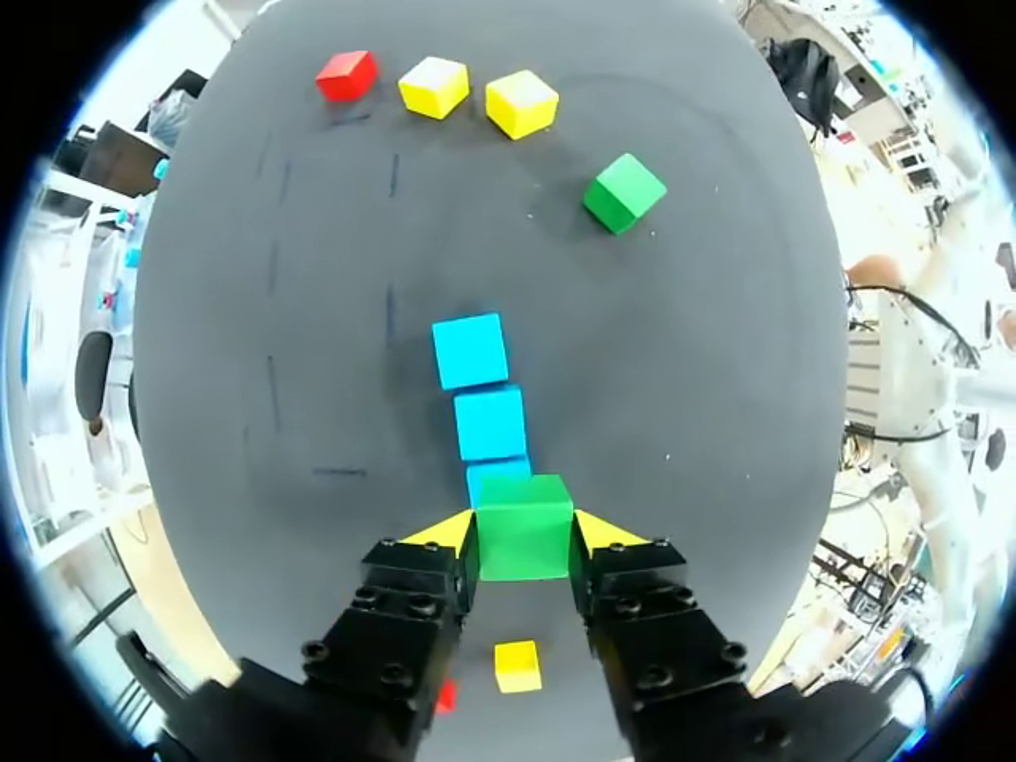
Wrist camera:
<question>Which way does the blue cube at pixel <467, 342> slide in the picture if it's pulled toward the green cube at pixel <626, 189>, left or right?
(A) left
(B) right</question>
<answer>(B)</answer>
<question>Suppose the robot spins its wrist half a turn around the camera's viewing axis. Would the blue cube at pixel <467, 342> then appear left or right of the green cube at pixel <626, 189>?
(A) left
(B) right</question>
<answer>(B)</answer>
